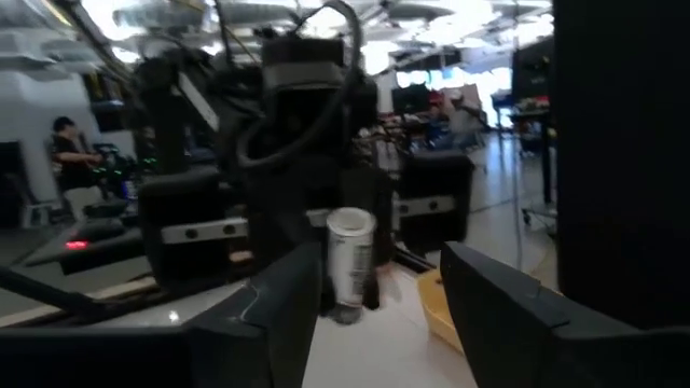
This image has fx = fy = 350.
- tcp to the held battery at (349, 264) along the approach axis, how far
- 0.4 in
